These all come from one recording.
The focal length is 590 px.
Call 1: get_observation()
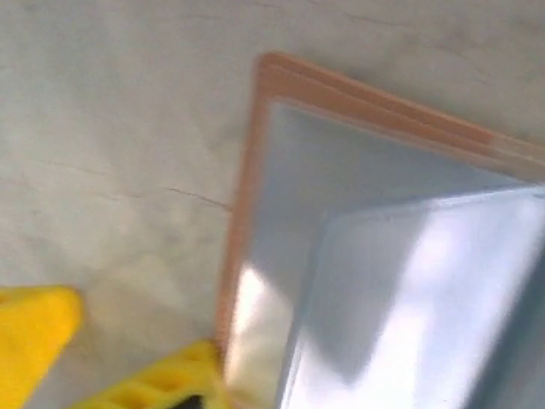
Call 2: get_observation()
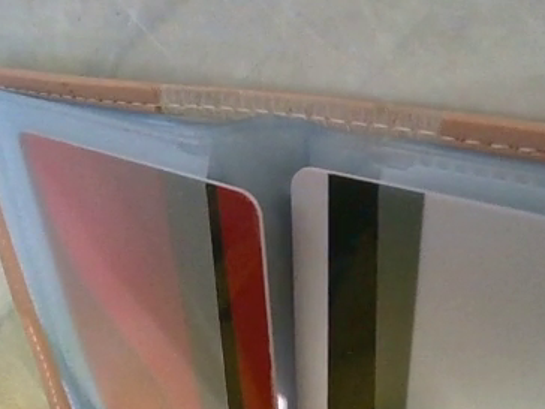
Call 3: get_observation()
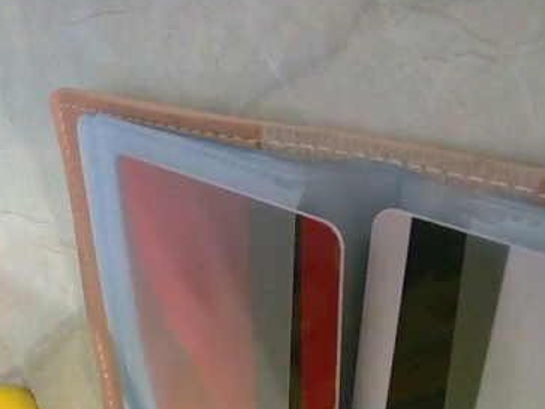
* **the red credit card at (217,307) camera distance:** 98 millimetres.
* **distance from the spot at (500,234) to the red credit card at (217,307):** 48 millimetres.
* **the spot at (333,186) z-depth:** 82 millimetres.
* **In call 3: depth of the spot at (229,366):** 99 millimetres.
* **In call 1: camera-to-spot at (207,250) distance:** 179 millimetres.
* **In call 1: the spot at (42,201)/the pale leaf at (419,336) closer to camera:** The pale leaf at (419,336).
